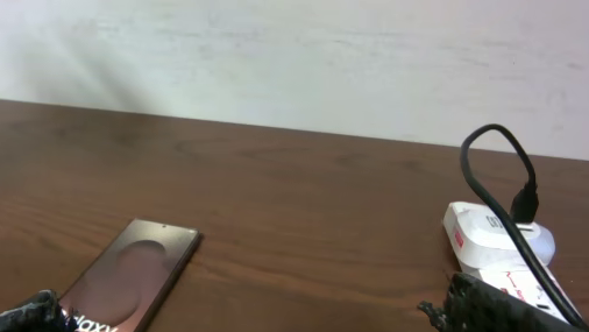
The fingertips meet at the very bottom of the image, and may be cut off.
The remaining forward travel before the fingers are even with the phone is 16.3 centimeters.
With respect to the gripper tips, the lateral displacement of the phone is 10.5 centimeters left.
